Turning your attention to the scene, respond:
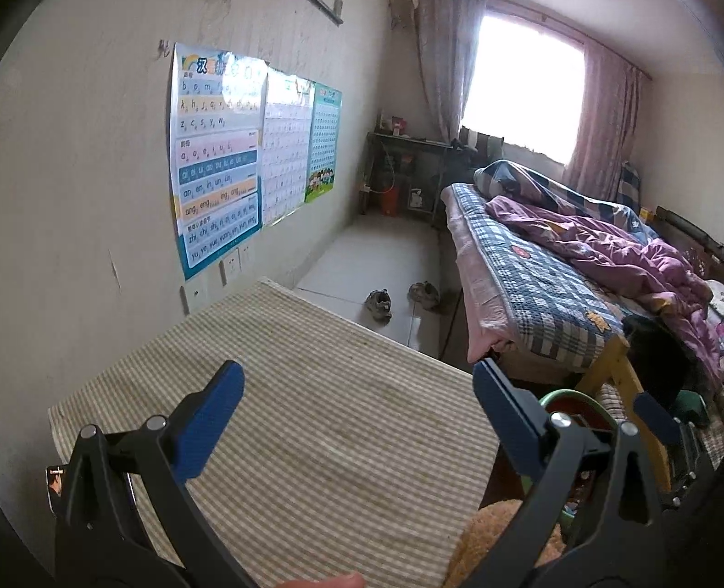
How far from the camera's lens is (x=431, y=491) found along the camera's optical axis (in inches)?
10.46

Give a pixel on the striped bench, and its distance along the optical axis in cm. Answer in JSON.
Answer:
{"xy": [316, 430], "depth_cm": 32.5}

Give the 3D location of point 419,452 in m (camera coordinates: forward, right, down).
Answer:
(0.312, 0.072, 0.202)

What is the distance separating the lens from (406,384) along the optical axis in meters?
0.405

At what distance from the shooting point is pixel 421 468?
0.292m

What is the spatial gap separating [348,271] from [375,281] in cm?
17.0

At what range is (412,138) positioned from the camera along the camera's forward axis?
211.8 centimetres

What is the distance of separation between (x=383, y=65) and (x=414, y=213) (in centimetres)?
145.3

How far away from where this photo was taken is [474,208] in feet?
4.136

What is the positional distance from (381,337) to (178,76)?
0.698 m

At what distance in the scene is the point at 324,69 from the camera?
0.987m

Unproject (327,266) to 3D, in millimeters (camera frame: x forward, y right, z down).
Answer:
(1582, -195, -154)

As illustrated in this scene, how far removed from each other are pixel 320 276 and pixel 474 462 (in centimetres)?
128.5

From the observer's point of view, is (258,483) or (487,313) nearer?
(258,483)

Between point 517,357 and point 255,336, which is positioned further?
point 517,357

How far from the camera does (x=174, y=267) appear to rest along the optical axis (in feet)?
1.921

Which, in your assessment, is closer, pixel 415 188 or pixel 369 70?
pixel 369 70

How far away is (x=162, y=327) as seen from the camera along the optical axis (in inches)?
22.71
